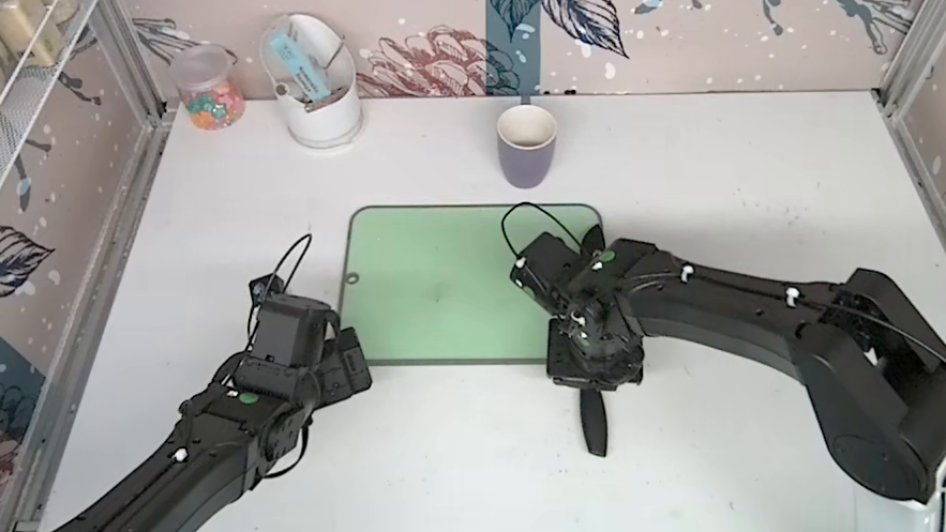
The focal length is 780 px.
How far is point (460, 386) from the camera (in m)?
0.930
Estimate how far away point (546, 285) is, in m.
0.768
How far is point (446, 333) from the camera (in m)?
0.973
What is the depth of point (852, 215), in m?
1.084
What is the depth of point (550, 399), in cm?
90.7
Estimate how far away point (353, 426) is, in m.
0.894
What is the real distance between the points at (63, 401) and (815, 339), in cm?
86.2
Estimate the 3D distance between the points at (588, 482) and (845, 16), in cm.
79.4
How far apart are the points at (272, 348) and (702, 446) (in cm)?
49.6
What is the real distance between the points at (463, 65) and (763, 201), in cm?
49.6
